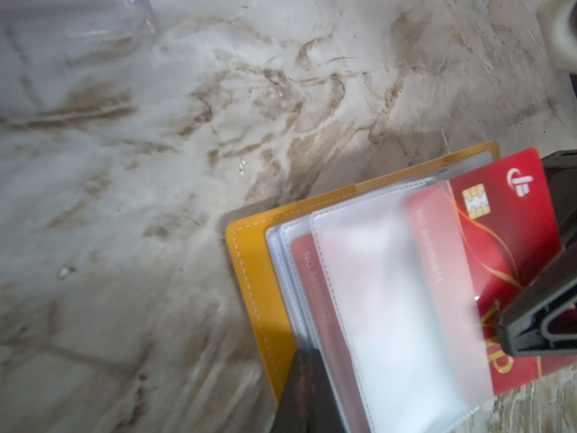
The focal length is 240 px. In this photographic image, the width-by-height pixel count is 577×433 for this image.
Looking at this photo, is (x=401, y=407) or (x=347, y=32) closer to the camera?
(x=401, y=407)

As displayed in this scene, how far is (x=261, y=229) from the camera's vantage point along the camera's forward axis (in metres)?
0.092

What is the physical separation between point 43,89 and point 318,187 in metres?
0.099

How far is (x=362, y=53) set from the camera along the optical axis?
0.143 metres

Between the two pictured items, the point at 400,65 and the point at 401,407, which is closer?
the point at 401,407

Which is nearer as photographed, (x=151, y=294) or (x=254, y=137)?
(x=151, y=294)

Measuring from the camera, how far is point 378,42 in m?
0.151

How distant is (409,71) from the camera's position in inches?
6.25

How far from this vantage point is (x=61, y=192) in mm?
80

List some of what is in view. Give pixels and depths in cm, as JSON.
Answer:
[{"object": "credit card", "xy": [504, 240], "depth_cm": 8.7}]

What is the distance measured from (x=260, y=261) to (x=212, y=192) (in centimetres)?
3.1

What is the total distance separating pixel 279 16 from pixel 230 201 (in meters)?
0.091

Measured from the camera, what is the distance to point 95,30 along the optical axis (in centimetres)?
9.1

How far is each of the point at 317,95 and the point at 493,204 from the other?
9.0cm

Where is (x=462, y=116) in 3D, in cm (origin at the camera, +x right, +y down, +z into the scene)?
(13.0, -6.9, 17.6)

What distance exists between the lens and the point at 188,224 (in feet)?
0.301

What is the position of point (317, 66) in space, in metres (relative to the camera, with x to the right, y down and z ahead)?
(0.015, -0.072, 0.128)

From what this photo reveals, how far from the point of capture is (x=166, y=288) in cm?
8.5
